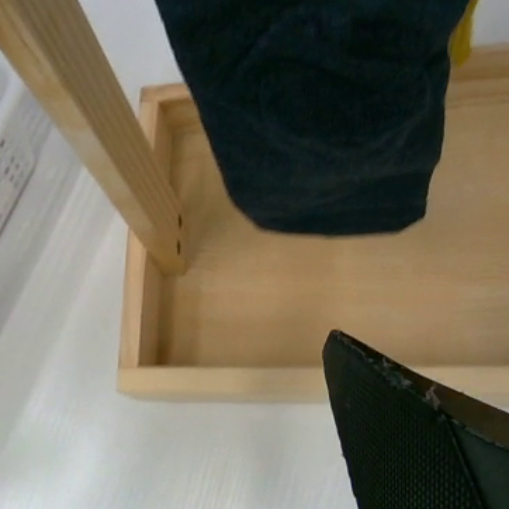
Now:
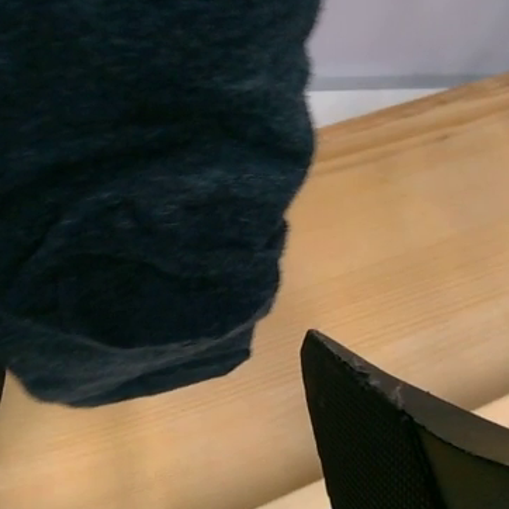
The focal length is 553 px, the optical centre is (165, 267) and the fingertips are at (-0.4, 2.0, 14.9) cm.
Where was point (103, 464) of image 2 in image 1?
[287, 297]
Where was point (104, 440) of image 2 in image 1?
[296, 281]
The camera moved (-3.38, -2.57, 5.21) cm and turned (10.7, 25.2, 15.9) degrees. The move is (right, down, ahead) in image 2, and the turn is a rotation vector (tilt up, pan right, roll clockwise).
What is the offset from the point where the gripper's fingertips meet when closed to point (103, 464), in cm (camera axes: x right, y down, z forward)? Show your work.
Same point in image 1: (287, 297)
Lens distortion: small
Corrected for the turn = (287, 297) rotated by (-10.7, -25.2, -15.9) degrees = (61, 402)
Shift in y = 402 − 464 = -62 px
Pixels from centre = 402 − 267 = 135 px
Depth = (focal length × move down − pixels from centre × move ahead) ÷ shift = (553 × (-2.57) − 135 × 5.21) ÷ (-62) = (-1421.21 − 703.35) ÷ (-62) = -2124.56 ÷ (-62) = 34.3 cm
Right of the camera = (x − centre x) × depth ÷ focal length = (103 − 165) × 34.3 ÷ 553 = -3.8 cm
Down from the camera = (y − centre y) × depth ÷ focal length = (464 − 267) × 34.3 ÷ 553 = 12.2 cm
Offset = (right, down, depth) − fingertips = (-3.8, 12.2, 34.3) − (-0.4, 2.0, 14.9) = (-3.4, 10.2, 19.4) cm
Between the fingers? no
